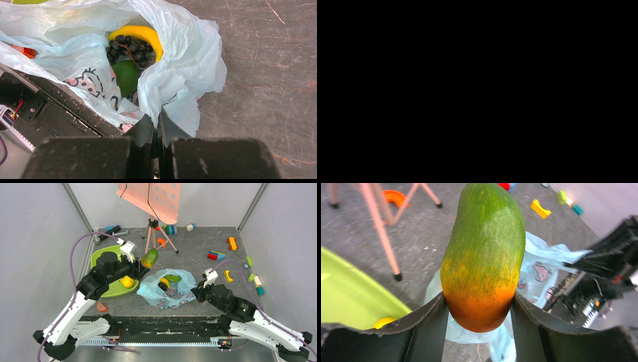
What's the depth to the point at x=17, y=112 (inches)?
~16.8 in
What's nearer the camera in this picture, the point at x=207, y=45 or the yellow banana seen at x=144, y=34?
the point at x=207, y=45
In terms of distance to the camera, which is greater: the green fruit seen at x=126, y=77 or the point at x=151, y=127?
the green fruit seen at x=126, y=77
